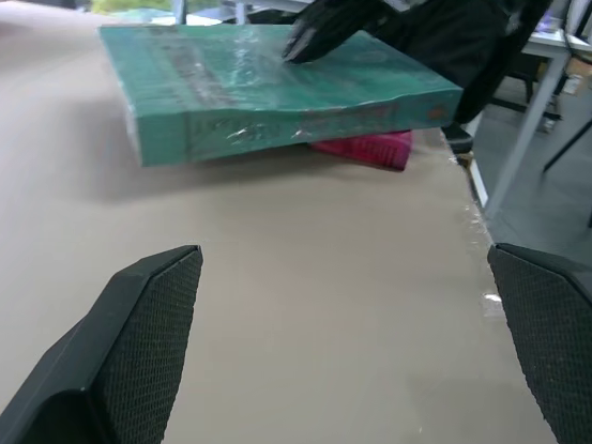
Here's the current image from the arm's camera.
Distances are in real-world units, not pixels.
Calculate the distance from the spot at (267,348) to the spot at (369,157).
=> About 17.1 centimeters, straight-line.
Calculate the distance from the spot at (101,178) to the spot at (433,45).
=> About 76.5 centimeters, straight-line.
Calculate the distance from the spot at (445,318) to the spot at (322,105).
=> About 13.5 centimeters, straight-line.
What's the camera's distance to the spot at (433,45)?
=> Estimated at 81.9 centimeters.
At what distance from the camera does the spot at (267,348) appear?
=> Somewhere near 15.7 centimeters.
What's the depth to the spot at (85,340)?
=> Roughly 6.3 centimeters from the viewpoint.
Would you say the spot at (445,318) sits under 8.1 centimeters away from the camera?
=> No.
